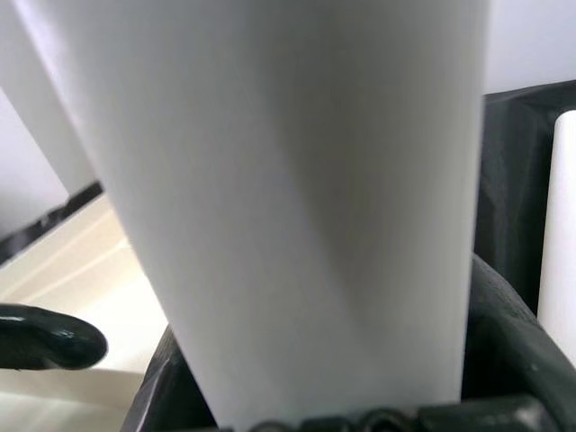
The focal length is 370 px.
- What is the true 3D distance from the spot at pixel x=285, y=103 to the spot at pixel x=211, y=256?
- 2.4 centimetres
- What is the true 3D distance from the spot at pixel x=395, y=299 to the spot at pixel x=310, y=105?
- 3.1 centimetres
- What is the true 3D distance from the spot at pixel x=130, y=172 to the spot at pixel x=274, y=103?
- 2.3 centimetres
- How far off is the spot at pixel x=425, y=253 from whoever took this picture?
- 5.4 centimetres
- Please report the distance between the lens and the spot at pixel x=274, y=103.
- 4.4 centimetres
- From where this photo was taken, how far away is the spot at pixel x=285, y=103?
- 4.4 centimetres
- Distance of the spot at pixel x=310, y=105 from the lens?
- 4.5 centimetres
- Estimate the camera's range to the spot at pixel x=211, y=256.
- 5.3 centimetres
